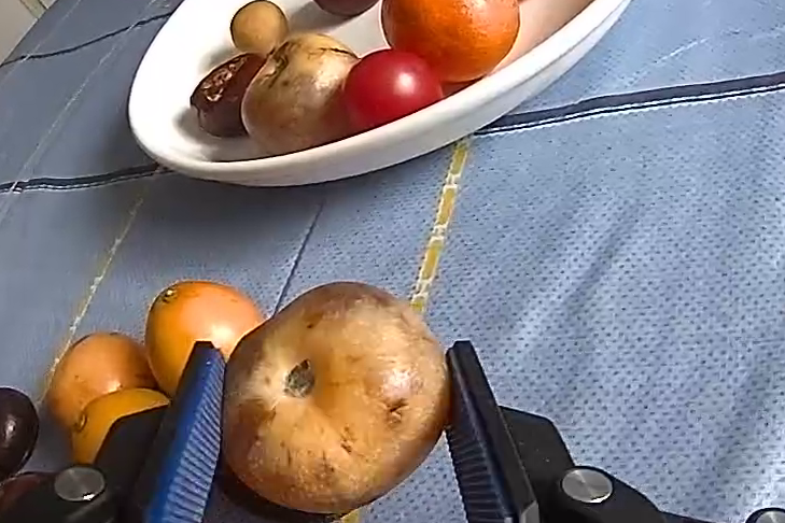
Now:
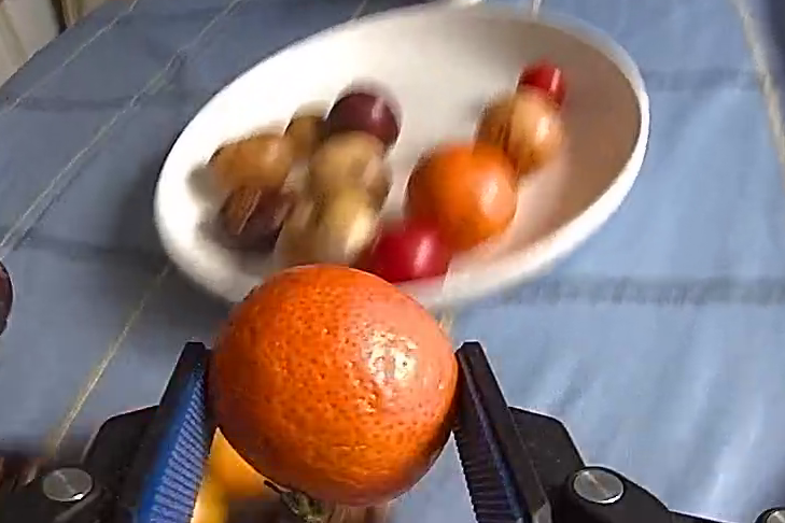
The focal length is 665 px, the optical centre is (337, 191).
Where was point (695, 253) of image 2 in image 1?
[753, 41]
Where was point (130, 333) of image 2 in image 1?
[124, 242]
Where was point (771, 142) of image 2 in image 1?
out of view
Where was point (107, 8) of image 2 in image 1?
out of view
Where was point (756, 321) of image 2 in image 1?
out of view
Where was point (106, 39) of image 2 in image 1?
out of view
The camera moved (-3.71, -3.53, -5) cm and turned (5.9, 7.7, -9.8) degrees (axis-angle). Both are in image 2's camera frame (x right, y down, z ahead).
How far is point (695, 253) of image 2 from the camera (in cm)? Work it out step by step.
Same point in image 1: (753, 41)
Lens distortion: too large to triangulate
Depth ≈ 26.0 cm
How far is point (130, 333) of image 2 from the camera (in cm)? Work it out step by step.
Same point in image 1: (124, 242)
Lens distortion: too large to triangulate
Depth ≈ 31.8 cm
